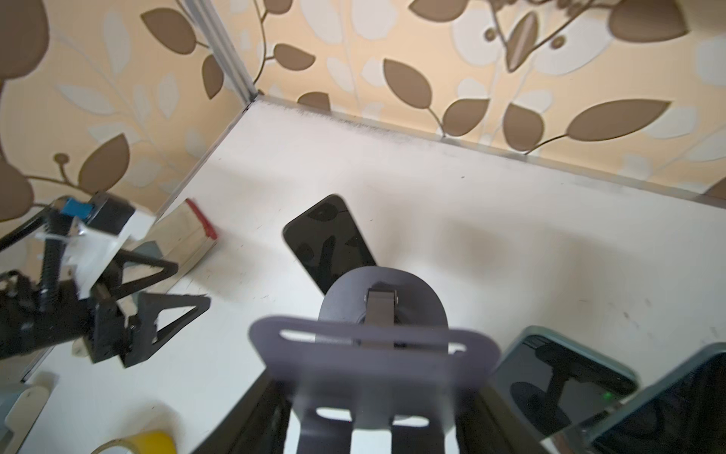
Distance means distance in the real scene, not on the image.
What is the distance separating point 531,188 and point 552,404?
0.326 m

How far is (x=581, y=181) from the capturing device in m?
0.437

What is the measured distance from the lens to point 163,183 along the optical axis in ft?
1.776

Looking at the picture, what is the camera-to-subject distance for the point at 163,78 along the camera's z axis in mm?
488

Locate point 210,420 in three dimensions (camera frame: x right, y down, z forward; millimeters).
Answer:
(-206, 242, 334)

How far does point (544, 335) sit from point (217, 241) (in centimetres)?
48.0

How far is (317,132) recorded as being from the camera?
21.75 inches

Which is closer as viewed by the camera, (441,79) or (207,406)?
(207,406)

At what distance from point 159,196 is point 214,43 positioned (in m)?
0.328

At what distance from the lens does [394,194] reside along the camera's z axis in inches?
18.20

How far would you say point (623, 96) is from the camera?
1.204 feet

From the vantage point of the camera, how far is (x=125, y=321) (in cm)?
25.6

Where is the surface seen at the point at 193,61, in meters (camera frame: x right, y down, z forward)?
(-0.363, -0.314, 0.527)

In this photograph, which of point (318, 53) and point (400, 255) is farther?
point (318, 53)

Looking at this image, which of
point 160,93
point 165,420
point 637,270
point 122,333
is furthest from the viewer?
point 160,93

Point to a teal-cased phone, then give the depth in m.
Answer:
(561, 373), 0.196 m

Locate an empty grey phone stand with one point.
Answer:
(374,353)

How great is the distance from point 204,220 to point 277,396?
480mm

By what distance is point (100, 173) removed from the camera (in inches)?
17.45
